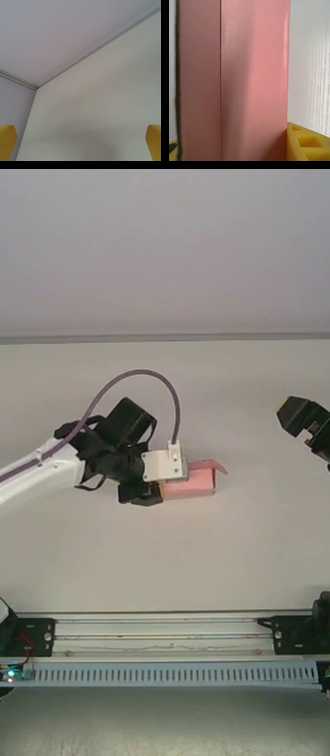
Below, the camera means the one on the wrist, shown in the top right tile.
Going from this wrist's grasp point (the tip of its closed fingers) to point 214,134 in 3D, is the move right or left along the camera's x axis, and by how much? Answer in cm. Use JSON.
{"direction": "left", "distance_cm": 2.1}

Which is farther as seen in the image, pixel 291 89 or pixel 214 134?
pixel 291 89

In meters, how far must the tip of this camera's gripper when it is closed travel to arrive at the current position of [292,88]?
0.133

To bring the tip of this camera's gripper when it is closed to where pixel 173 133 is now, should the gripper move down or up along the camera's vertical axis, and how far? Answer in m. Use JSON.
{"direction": "down", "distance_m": 0.055}

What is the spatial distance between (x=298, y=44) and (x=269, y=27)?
169mm

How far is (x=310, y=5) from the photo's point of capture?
0.219 meters

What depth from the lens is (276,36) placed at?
0.065m

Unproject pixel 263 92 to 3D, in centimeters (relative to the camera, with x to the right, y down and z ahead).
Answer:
(0.7, 0.6, 6.6)

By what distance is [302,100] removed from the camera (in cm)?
20.4

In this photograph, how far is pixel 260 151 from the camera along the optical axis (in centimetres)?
6.7

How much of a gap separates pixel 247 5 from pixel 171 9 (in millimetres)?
258

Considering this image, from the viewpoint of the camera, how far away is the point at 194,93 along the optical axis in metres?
0.059

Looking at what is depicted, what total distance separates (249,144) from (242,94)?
2.6cm

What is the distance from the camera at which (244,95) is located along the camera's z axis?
64 mm

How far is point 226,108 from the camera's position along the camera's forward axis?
6.2 cm

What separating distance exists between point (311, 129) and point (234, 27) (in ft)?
0.647

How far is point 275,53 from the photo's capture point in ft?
0.216

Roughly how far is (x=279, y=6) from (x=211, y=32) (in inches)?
1.41

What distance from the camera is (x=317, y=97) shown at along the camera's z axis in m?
0.201

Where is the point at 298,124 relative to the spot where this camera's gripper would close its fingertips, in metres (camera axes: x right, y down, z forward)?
(0.072, 0.034, 0.108)

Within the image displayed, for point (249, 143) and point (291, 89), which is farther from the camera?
point (291, 89)

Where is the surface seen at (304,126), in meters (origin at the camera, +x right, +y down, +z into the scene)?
(0.085, 0.072, 0.199)

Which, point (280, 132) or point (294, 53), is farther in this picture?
point (294, 53)

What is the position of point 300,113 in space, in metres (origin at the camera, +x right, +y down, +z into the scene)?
(0.080, 0.052, 0.202)

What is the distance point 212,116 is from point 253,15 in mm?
51
